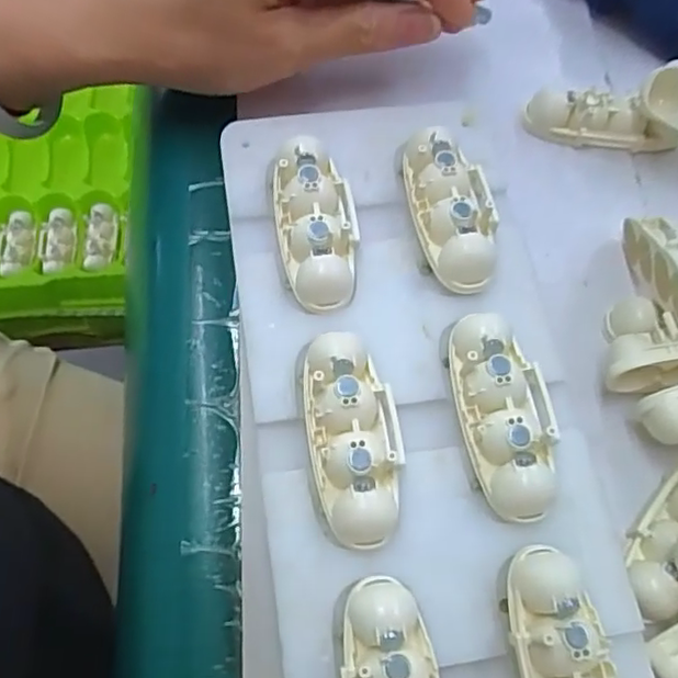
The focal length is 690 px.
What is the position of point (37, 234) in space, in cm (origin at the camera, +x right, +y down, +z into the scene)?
(-22.7, -7.9, 51.8)

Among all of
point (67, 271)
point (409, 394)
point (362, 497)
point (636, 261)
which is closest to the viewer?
point (362, 497)

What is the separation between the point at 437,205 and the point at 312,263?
46 mm

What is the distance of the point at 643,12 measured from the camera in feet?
0.930

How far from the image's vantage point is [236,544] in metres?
0.210

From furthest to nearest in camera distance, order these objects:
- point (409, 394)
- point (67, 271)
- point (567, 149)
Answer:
point (67, 271)
point (567, 149)
point (409, 394)

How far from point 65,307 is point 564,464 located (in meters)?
0.410

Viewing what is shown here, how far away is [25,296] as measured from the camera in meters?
0.495

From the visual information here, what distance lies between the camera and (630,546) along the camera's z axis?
0.698 feet

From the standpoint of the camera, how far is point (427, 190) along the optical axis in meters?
0.228

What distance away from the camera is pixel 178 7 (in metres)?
0.221

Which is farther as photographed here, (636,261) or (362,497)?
(636,261)

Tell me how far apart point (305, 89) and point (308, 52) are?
1.69 inches

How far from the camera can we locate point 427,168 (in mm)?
230

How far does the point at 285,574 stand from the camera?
18.9cm

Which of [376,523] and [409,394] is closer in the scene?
[376,523]

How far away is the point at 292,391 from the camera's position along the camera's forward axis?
21.0 centimetres

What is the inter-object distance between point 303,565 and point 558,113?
0.195 m

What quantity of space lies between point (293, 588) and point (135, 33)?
18.4cm

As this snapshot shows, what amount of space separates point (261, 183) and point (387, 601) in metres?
0.141

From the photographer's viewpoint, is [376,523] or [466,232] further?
[466,232]

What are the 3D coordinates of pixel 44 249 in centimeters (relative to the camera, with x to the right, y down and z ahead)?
(-22.1, -6.7, 51.3)

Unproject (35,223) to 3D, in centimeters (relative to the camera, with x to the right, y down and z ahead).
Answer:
(-23.0, -8.8, 52.0)
